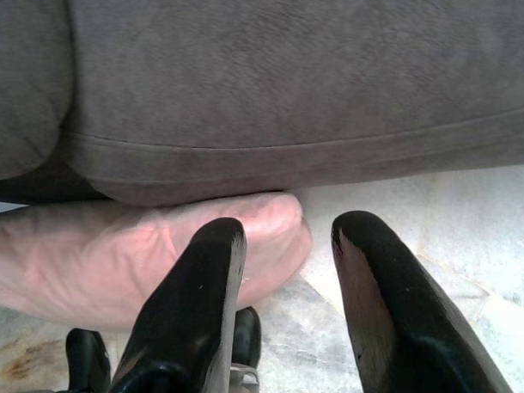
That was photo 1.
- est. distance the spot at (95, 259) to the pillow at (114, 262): 0.8 in.
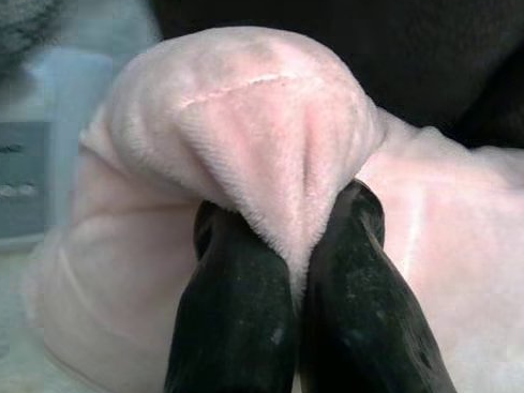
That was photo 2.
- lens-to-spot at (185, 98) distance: 2.8 in.
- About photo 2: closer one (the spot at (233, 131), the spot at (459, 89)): The spot at (233, 131).
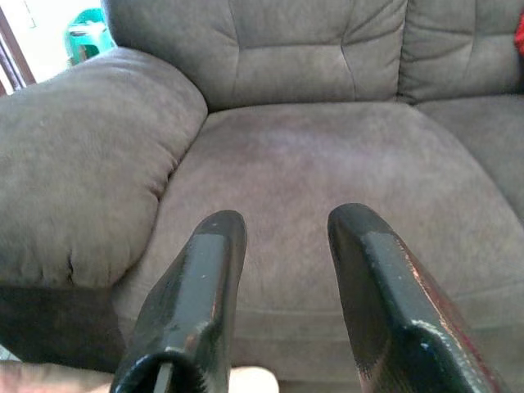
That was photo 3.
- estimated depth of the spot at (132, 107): 19.3 in.
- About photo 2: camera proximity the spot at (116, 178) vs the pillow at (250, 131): The pillow at (250, 131).
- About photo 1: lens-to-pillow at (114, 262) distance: 14.3 in.
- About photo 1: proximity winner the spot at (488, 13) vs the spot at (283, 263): The spot at (488, 13).
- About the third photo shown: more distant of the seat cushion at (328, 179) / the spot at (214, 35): The spot at (214, 35).
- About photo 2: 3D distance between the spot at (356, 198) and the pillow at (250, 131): 0.8 in.
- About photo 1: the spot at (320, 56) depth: 9.1 in.
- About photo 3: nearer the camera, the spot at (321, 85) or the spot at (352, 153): The spot at (352, 153).
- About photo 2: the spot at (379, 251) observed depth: 2.6 in.
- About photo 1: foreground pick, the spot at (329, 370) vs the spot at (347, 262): The spot at (347, 262).
